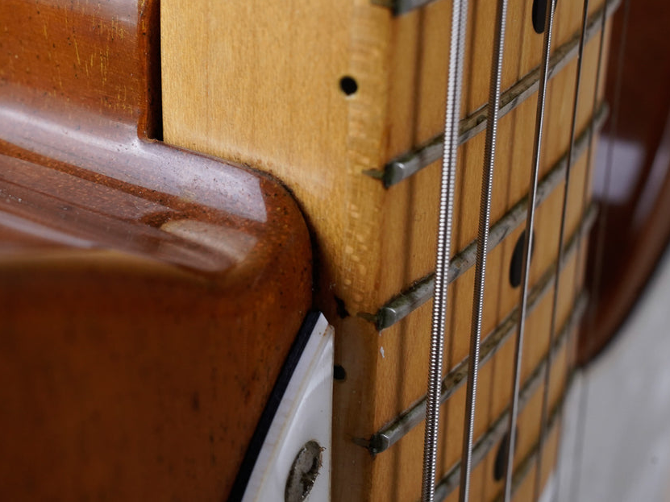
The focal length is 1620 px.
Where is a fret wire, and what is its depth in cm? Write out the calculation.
Location: (488, 345)
Edges: (375, 454), (596, 205)
Size in the image = sqrt((596 - 375)**2 + (454 - 205)**2) = 333 px
Real size ~ 3.7 cm
Distance = focal length * real size / size in the image = 1620 * 3.7 / 333 = 18.0 cm
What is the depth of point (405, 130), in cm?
15.6
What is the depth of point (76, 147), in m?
0.175
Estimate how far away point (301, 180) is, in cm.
16.0
